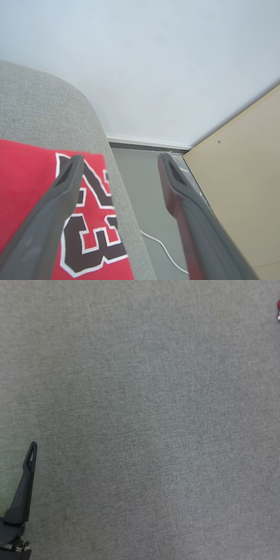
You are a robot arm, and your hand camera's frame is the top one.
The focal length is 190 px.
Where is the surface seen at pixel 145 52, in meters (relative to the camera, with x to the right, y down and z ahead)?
(0.012, -0.203, 0.464)

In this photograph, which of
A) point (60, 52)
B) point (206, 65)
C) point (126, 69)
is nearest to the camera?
point (60, 52)

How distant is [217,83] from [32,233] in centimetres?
66.2

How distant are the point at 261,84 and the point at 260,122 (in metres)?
0.134

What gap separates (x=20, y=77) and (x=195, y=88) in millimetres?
489

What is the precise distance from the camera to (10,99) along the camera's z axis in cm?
21.5

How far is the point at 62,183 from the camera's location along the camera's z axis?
0.279 ft

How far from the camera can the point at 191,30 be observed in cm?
46.0

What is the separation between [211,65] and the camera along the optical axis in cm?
56.0

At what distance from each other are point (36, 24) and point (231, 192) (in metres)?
0.791

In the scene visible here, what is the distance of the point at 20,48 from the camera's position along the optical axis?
36.0 centimetres

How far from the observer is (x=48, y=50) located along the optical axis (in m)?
0.382

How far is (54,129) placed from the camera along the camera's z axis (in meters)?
0.231

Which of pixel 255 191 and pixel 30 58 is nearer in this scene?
pixel 30 58

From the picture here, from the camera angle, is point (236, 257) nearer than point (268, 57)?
Yes

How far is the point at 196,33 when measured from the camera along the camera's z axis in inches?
18.56

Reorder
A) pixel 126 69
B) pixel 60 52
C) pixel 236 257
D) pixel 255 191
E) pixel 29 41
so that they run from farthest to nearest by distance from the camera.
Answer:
pixel 255 191 → pixel 126 69 → pixel 60 52 → pixel 29 41 → pixel 236 257

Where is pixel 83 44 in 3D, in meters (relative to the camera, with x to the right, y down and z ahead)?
(-0.117, -0.197, 0.401)

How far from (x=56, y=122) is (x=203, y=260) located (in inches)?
9.14

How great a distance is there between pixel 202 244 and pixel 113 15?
1.400 feet

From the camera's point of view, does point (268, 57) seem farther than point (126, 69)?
Yes

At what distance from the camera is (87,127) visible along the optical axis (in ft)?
0.938

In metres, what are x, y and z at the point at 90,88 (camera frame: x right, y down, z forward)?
(-0.126, -0.129, 0.486)
